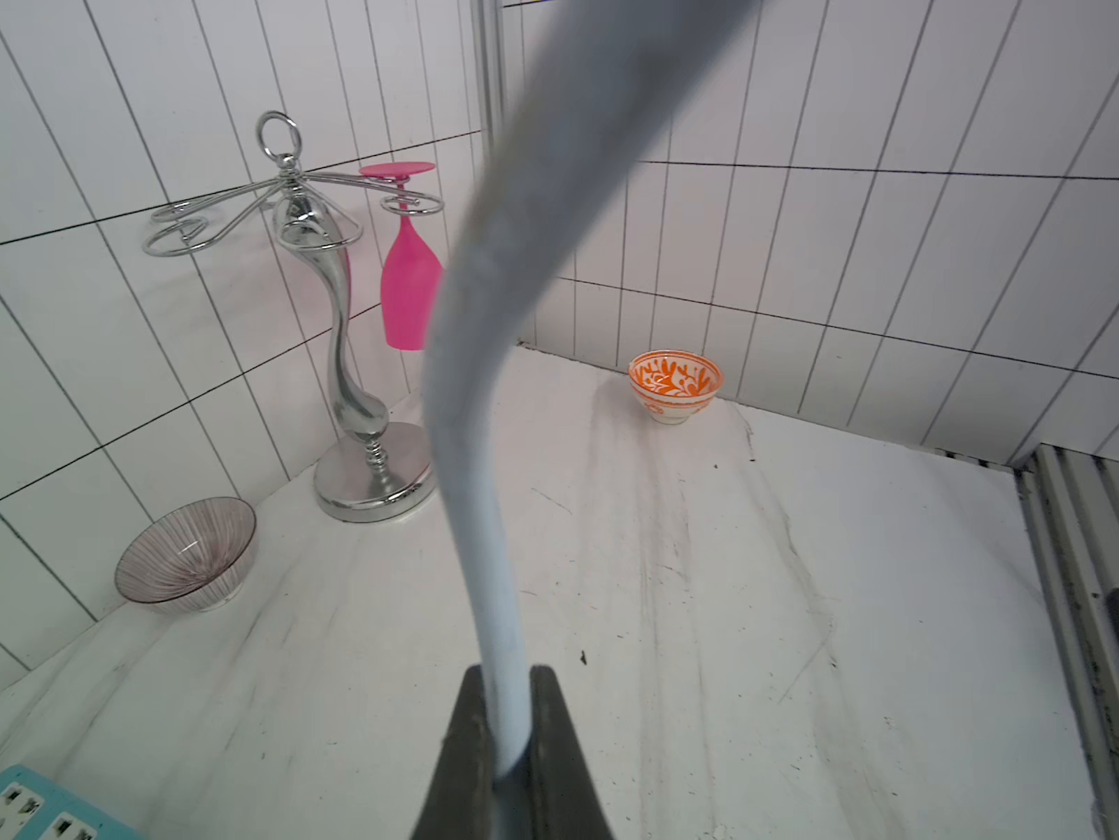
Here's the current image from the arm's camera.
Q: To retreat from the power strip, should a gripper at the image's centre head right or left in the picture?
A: right
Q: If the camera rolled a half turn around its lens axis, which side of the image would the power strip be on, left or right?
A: right
